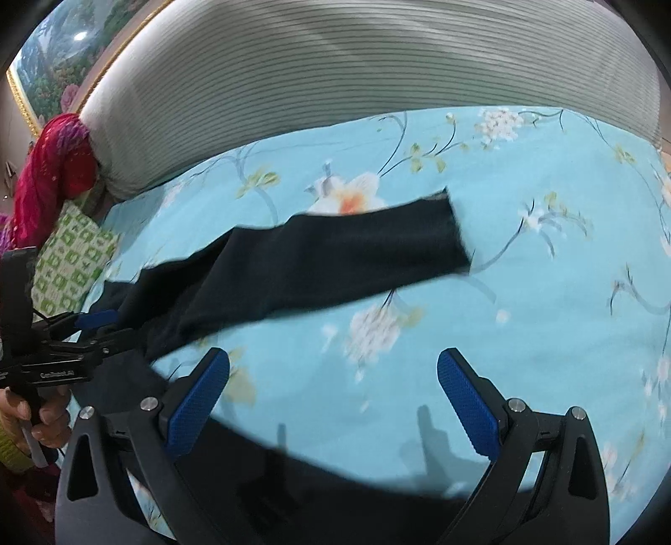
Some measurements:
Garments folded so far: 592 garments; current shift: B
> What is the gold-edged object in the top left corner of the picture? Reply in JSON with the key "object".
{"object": "framed picture"}
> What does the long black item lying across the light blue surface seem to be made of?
Fabric
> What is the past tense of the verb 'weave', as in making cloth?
Wove
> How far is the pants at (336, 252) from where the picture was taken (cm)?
around 24.4 centimeters
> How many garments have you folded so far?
592 garments
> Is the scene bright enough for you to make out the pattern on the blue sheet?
Yes, the scene is well lit and the floral pattern is clear.
